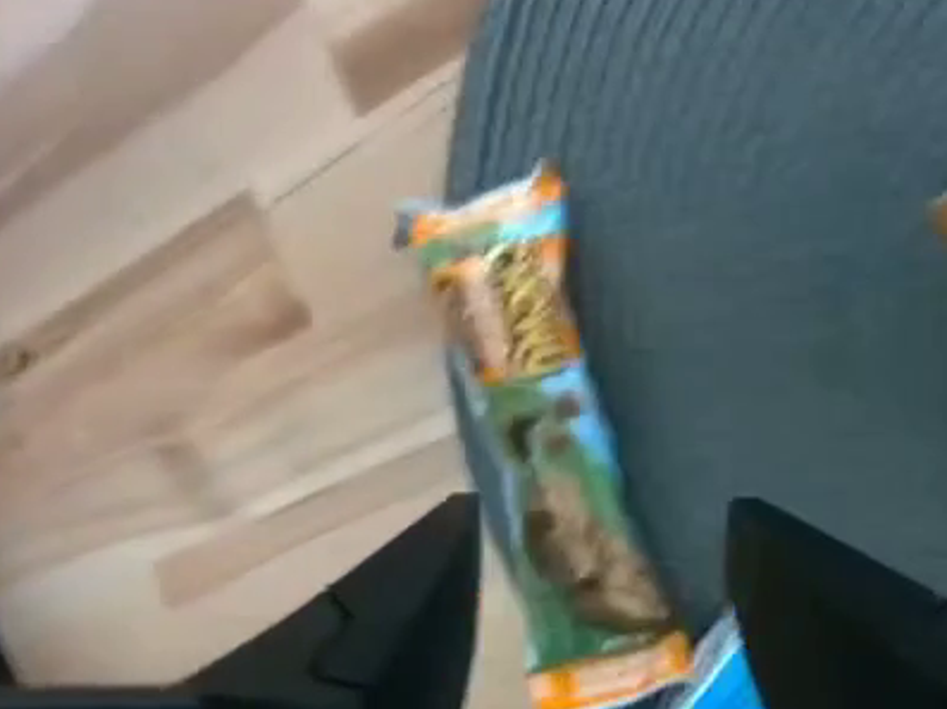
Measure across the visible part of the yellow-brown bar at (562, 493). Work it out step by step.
Actual size ≈ 13.4 cm
Edge pixels: (475, 199), (624, 702)
Apparent size = √((624 − 475)² + (702 − 199)²) = 525 px
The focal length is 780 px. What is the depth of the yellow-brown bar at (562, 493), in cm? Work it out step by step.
Depth = focal length × actual size ÷ apparent size = 780 × 13.4 ÷ 525 = 19.9 cm
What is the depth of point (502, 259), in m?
0.190
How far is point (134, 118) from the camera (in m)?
0.232
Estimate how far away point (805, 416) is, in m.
0.194
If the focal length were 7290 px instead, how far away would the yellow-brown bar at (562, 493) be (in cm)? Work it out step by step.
Depth = focal length × actual size ÷ apparent size = 7290 × 13.4 ÷ 525 = 186.1 cm
